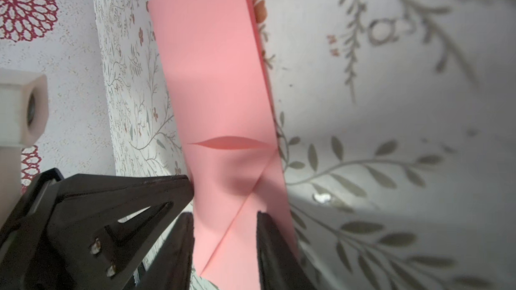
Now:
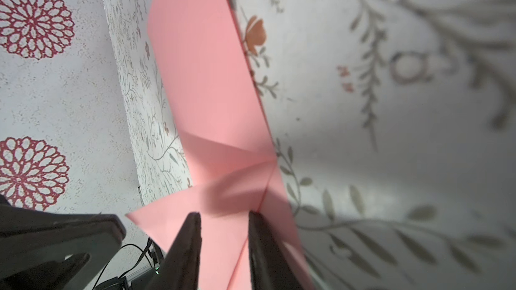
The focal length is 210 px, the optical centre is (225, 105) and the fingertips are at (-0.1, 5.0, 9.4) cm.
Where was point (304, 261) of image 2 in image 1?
[288, 215]
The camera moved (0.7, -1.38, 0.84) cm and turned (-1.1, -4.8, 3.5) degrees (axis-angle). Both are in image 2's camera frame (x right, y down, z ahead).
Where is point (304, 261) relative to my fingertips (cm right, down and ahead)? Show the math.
Match in image 1: (288, 215)
Lens distortion: small
With the camera's turn undone = (288, 215) rotated by (1.1, 4.8, -3.5) degrees = (314, 209)
Shift in y = 209 - 261 = -52 px
Pixels from centre = 209 - 105 = 104 px
Depth = (focal length · move down - pixels from centre · move ahead) / shift = (210 · (-1.38) - 104 · 0.84) / (-52) = (-289.8 - 87.36) / (-52) = -377.16 / (-52) = 7.3 cm
Right of the camera ≈ 2.7 cm
Down from the camera ≈ 5.1 cm
Offset = (right, down, depth) - fingertips = (2.7, 5.1, 7.3) - (-0.1, 5.0, 9.4) = (2.8, 0.1, -2.1) cm
Is that point where the fingertips would close? maybe
